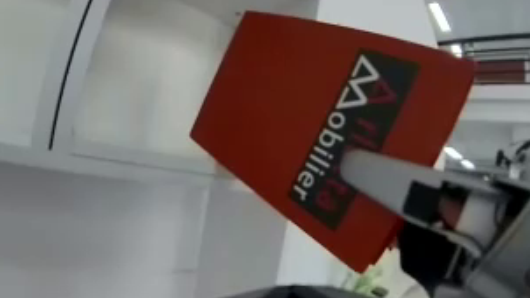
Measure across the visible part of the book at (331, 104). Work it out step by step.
Actual size ≈ 15.7 cm
Endpoints: (278, 210), (368, 32)
Size in pixels = sqrt((368 - 278)^2 + (210 - 32)^2) = 199 px
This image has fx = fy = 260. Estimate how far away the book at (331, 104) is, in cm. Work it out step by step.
Distance = focal length * actual size / size in pixels = 260 * 15.7 / 199 = 20.5 cm
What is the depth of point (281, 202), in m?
0.21
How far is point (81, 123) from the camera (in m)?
0.37
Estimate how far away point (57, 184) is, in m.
0.35
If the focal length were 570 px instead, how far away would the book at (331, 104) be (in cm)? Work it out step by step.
Distance = focal length * actual size / size in pixels = 570 * 15.7 / 199 = 45.0 cm
